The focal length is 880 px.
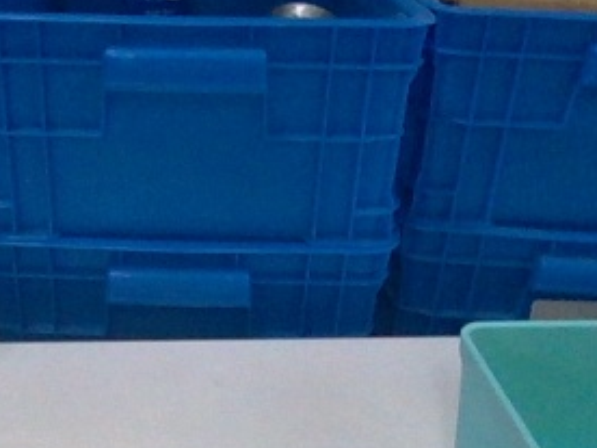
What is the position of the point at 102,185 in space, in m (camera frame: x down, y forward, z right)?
(-0.026, 0.599, -0.135)

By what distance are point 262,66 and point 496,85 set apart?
0.177 m

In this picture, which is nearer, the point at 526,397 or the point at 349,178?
the point at 526,397

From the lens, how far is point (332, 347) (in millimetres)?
604

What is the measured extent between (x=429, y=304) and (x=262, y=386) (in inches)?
7.89

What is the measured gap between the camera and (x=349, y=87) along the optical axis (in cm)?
58.8

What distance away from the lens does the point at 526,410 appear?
463 mm

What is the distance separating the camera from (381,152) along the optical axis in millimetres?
615

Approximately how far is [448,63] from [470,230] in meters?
0.126

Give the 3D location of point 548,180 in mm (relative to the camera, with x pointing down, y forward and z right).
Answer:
(-29, 671, 179)

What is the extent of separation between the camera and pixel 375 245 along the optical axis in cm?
63.9

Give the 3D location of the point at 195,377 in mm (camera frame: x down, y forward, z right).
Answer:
(100, 559, -67)

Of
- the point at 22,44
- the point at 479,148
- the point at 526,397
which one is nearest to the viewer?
the point at 526,397

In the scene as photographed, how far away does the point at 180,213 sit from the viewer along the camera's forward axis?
613 millimetres

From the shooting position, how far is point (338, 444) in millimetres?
507

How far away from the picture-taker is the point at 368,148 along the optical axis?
0.611m

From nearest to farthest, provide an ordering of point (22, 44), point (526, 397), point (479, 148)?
point (526, 397) < point (22, 44) < point (479, 148)

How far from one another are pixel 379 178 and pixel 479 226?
0.337 feet

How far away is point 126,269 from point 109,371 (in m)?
0.088

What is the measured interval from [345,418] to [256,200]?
0.169 meters

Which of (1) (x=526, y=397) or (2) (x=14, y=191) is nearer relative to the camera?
(1) (x=526, y=397)

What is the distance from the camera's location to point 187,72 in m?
0.553

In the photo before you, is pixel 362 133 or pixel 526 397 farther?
pixel 362 133
